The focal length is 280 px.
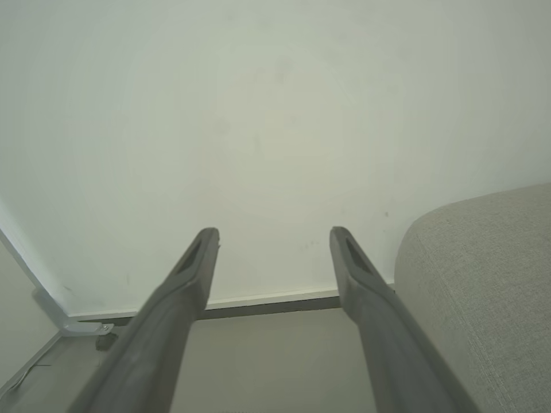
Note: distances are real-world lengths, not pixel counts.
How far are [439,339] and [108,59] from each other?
757mm

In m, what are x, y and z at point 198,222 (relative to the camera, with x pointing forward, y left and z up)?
(0.728, 0.200, -0.042)

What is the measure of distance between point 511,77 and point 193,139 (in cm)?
61.2

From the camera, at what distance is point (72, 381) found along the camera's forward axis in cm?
80.7

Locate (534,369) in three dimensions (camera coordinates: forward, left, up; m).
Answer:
(0.199, -0.205, -0.128)

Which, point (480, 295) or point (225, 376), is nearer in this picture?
point (480, 295)

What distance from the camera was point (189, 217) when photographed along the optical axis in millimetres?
730

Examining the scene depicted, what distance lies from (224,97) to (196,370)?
0.683 m

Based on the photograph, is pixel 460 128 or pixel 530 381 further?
pixel 460 128

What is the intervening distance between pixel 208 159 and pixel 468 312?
0.559 meters

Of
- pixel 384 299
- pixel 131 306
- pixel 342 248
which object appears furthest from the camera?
pixel 131 306

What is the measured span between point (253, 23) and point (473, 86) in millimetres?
404

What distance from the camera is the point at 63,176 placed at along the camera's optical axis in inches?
29.75

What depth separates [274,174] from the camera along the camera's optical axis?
633 millimetres

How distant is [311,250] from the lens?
2.289 ft

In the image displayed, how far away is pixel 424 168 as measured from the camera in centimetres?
56.2

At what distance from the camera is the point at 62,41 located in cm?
60.0

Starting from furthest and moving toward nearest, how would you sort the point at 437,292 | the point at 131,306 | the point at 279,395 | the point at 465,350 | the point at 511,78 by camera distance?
the point at 131,306
the point at 279,395
the point at 511,78
the point at 437,292
the point at 465,350

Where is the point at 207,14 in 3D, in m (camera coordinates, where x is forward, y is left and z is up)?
(0.529, 0.123, 0.346)

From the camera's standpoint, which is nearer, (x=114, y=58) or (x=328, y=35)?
(x=328, y=35)

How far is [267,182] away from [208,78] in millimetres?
237

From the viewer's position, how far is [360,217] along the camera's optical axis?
634 mm

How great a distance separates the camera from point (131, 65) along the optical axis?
1.956ft
